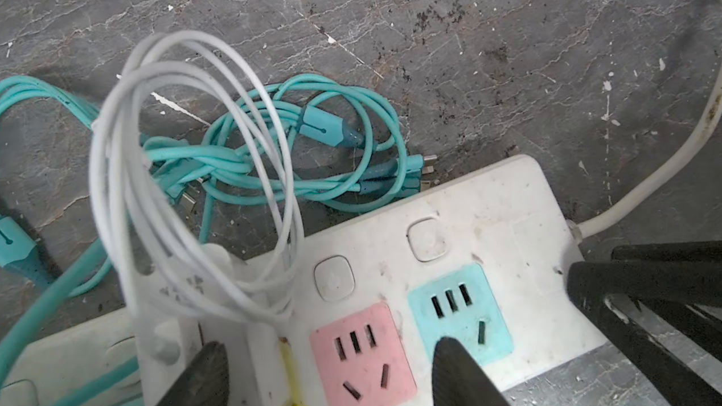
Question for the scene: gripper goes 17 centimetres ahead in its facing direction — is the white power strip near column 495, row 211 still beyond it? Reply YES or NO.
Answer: NO
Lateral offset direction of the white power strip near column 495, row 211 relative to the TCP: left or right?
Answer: right
